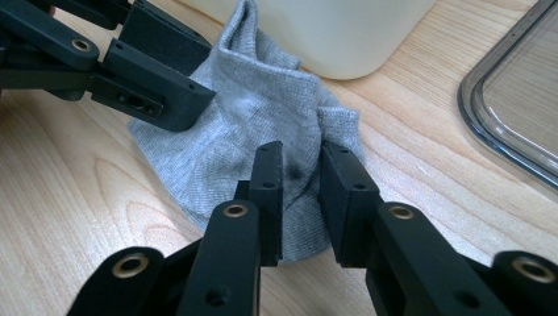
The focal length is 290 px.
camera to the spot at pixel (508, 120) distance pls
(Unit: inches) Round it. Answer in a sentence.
Looking through the camera, the spot at pixel (508, 120) is about 5 inches away.
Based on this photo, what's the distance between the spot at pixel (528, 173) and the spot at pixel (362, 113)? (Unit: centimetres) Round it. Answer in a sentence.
The segment joining the spot at pixel (528, 173) and the spot at pixel (362, 113) has a length of 7 centimetres.
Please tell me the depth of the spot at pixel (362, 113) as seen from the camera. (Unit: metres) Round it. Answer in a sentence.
The spot at pixel (362, 113) sits 0.13 metres from the camera.
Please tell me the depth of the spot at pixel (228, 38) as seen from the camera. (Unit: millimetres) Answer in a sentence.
From where the picture was taken, the spot at pixel (228, 38) is about 103 millimetres away.
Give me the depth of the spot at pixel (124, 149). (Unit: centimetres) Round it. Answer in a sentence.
The spot at pixel (124, 149) sits 13 centimetres from the camera.
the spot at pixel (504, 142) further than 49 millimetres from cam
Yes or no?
Yes
